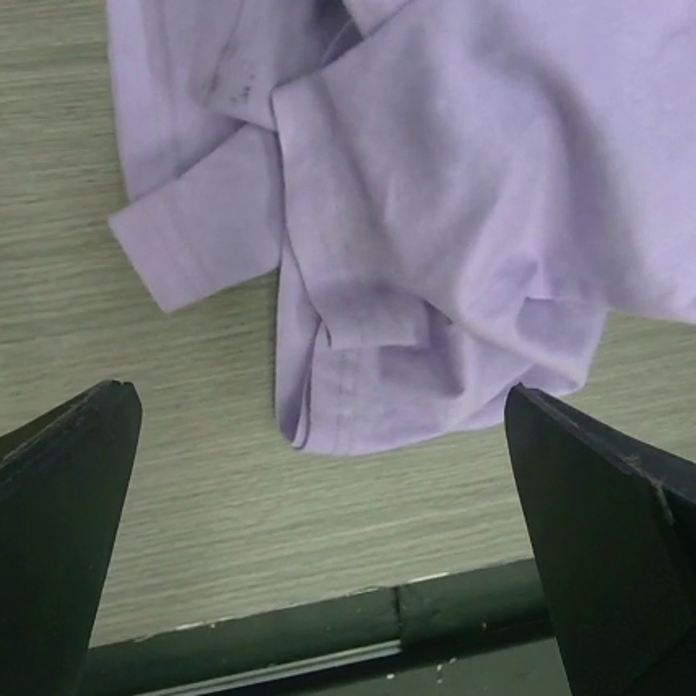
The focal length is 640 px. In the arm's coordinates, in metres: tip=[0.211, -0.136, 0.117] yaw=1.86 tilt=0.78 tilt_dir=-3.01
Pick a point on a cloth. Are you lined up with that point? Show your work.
Cloth: at (488, 139)
Spot straight below the gripper: (285, 341)
Error right in the image: about 0.051 m
Error up in the image: about 0.066 m
Image right, in the arm's axes = (cos(yaw), sin(yaw)) = (cos(1.86), sin(1.86)) = (-0.285, 0.958)
Image up, in the arm's axes = (-sin(yaw), cos(yaw)) = (-0.958, -0.285)
Move = error right * image right + error up * image up = 0.051 * (-0.285, 0.958) + 0.066 * (-0.958, -0.285) = (-0.078, 0.030) m
Goal = tip + move = (0.211, -0.136) + (-0.078, 0.030) = (0.133, -0.106) m
Length of the move = sqrt((-0.078)^2 + 0.030^2) = 0.084 m
Lined up (within 0.02 m)? 0.084 >= 0.02, so no
